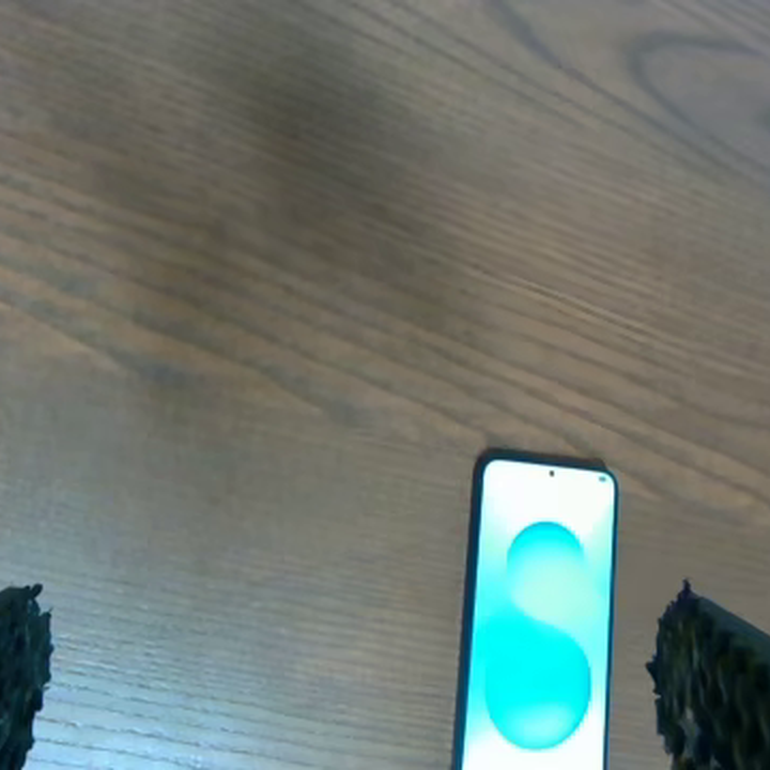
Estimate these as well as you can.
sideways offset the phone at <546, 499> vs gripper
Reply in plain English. The TCP must translate sideways to align with the phone at <546, 499>, by 90 millimeters to the right.
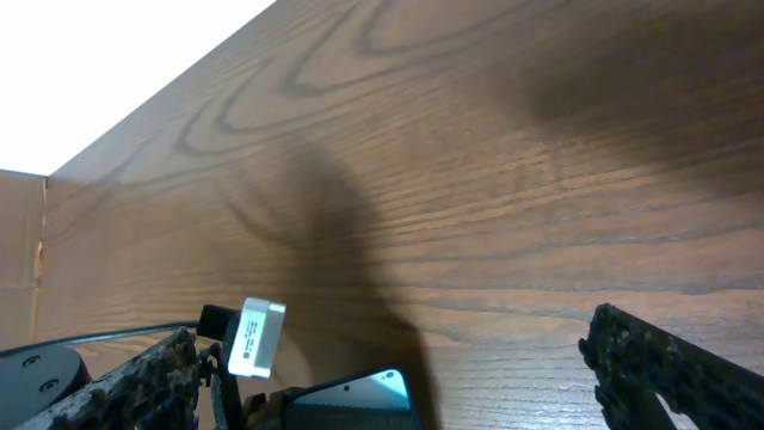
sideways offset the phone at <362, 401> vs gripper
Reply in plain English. The TCP must translate sideways to align with the phone at <362, 401>, by 11 millimeters to the left.
